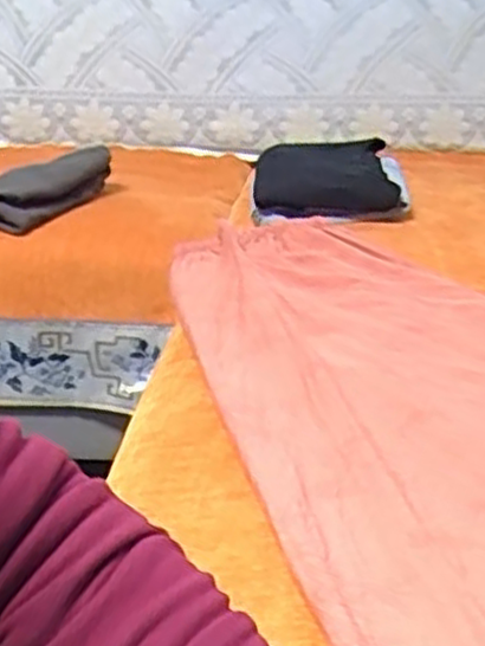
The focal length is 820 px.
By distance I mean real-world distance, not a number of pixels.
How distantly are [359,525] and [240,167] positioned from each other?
1149 mm

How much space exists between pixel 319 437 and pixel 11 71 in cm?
125.2

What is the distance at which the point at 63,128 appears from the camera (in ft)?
5.17

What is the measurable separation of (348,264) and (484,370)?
24.8 centimetres

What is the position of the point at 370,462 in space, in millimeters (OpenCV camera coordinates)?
(82, 89, 513)

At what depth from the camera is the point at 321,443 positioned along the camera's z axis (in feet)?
1.77

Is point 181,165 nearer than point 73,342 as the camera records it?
No

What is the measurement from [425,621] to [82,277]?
74.3cm

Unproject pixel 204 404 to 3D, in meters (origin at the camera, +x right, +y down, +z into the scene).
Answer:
(-0.029, 0.062, 0.629)

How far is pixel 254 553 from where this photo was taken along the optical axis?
0.47 metres

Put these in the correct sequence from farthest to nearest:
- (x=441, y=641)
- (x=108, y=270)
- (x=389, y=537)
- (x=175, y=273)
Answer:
1. (x=108, y=270)
2. (x=175, y=273)
3. (x=389, y=537)
4. (x=441, y=641)

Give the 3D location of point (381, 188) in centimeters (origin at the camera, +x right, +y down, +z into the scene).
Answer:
(18.0, -17.3, 106.8)

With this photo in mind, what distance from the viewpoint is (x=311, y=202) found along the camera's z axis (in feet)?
3.47

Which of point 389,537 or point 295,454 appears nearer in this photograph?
point 389,537

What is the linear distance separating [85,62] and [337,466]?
1.24 metres

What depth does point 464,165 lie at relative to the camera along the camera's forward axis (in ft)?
4.62

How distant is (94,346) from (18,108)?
2.309ft

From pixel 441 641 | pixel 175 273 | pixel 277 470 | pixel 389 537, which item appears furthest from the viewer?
pixel 175 273

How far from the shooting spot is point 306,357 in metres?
0.64

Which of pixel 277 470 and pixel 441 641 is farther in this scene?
pixel 277 470

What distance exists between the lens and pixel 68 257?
41.38 inches

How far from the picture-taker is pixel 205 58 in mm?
1572

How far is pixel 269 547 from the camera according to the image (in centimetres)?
47.1
